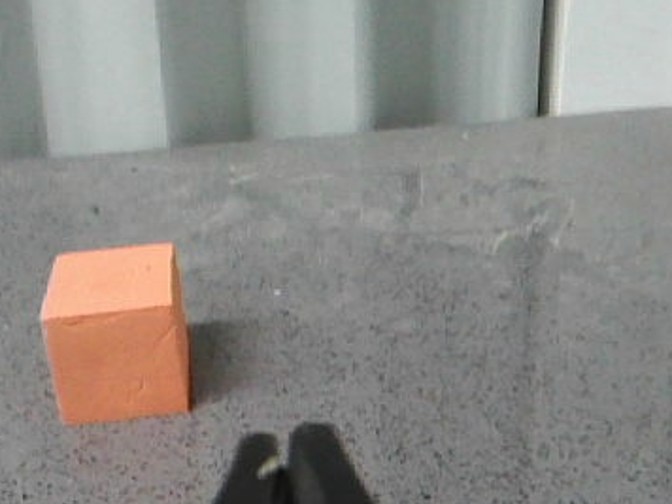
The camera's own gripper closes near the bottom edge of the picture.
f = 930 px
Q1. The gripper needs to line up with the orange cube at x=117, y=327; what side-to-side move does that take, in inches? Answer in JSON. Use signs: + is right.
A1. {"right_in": -3.1}

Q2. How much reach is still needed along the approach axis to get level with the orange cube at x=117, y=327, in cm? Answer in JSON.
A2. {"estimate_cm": 28.0}

